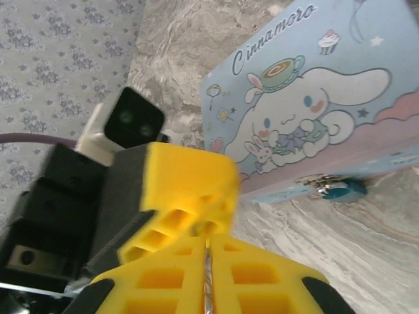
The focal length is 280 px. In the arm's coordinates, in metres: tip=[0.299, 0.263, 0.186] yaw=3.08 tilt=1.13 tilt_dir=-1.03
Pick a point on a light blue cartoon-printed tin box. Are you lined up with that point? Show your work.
Light blue cartoon-printed tin box: pixel (318, 103)
Spot straight below the gripper: (396, 250)
Offset right in the picture ≈ 0.004 m
Offset up in the picture ≈ 0.087 m
Picture right, in the arm's axes = (cos(yaw), sin(yaw)) = (cos(3.08), sin(3.08)) = (-0.998, 0.062)
Picture up, in the arm's axes = (-sin(yaw), cos(yaw)) = (-0.062, -0.998)
Move = offset right × picture right + offset up × picture up = 0.004 × (-0.998, 0.062) + 0.087 × (-0.062, -0.998) = (-0.009, -0.087) m
Target = tip + move = (0.299, 0.263) + (-0.009, -0.087) = (0.290, 0.176) m
Distance to move = √((-0.009)² + (-0.087)²) = 0.087 m
Lined up (within 0.02 m)? 0.087 ≥ 0.02, so no
